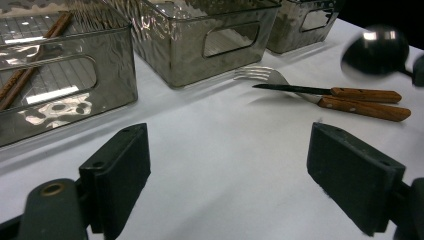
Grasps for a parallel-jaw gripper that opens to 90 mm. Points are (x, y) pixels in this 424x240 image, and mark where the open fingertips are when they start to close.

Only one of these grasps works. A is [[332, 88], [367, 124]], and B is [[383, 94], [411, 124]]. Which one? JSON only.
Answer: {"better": "A", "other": "off_balance"}

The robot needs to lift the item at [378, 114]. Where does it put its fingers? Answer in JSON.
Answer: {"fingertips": [[327, 84], [353, 126]]}

